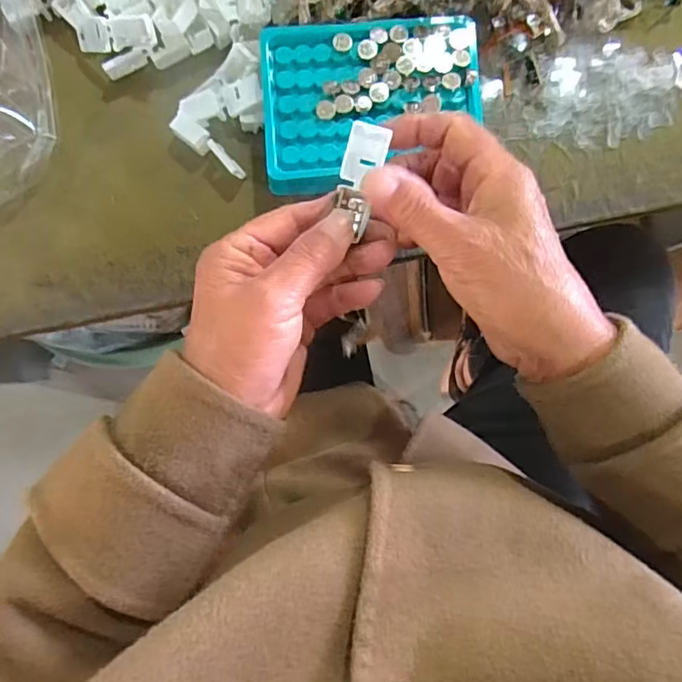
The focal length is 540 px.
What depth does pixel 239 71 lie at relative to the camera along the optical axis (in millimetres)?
343

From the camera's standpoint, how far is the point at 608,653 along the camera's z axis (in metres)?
0.18

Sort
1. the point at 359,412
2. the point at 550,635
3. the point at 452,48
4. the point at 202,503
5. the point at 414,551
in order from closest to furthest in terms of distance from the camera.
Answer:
the point at 550,635, the point at 414,551, the point at 202,503, the point at 452,48, the point at 359,412

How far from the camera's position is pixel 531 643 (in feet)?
0.61

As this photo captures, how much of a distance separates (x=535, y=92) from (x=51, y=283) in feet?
1.11

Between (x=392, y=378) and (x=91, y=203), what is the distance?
767 millimetres

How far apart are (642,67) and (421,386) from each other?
73.4 centimetres

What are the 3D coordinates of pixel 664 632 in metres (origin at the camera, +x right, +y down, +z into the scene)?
(0.106, 0.096, 0.180)

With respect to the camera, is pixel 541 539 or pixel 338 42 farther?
pixel 338 42

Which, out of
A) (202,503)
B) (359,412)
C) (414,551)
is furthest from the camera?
(359,412)

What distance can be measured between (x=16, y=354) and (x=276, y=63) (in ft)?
2.62

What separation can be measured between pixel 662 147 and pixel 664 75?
0.158 feet

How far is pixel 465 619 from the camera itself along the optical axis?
20.4 cm

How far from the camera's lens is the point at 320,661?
0.20 meters

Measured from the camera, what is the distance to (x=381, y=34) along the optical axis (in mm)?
323

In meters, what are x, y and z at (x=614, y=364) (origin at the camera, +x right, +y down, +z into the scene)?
(0.116, 0.010, 0.231)

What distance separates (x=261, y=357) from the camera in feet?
0.79

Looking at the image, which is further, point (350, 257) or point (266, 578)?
point (350, 257)

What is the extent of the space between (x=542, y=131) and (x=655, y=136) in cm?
7.5

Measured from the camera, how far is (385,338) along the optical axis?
40.78 inches

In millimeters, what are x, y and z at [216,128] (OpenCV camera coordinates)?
(-81, -139, 353)

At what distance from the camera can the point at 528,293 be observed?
0.23m

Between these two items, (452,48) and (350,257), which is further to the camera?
(452,48)
